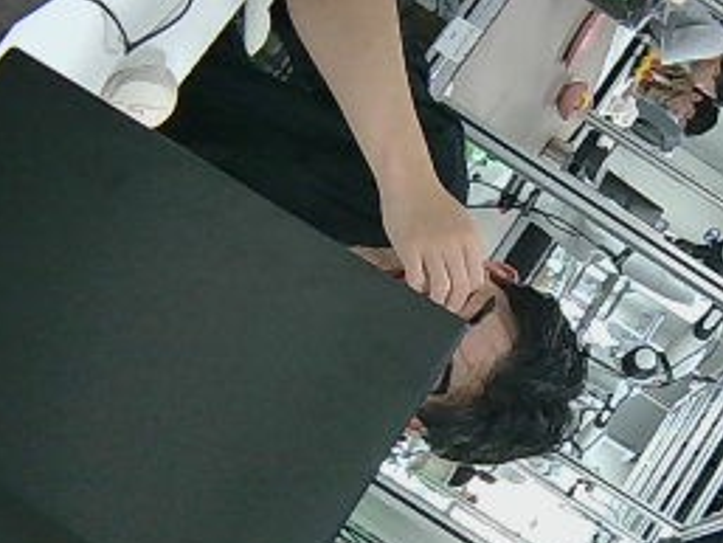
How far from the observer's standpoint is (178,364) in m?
0.73

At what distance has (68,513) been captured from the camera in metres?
0.72

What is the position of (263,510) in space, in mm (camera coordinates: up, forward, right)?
(-127, 702, -52)

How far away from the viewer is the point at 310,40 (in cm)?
129.8

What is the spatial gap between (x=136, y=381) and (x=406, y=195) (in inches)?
19.73

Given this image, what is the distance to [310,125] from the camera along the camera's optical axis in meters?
1.46

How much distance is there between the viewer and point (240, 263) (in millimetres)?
736

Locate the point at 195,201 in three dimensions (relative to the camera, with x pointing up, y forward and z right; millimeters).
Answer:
(38, 750, -90)

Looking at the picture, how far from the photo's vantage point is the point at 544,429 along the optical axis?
1313mm

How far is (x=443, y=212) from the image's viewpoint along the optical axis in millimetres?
1184

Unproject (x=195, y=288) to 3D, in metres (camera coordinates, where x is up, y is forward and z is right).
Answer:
(-0.010, 0.738, -0.089)

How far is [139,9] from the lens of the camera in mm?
1171

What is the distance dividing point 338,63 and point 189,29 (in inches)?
5.48

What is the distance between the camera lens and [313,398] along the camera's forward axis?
27.99 inches
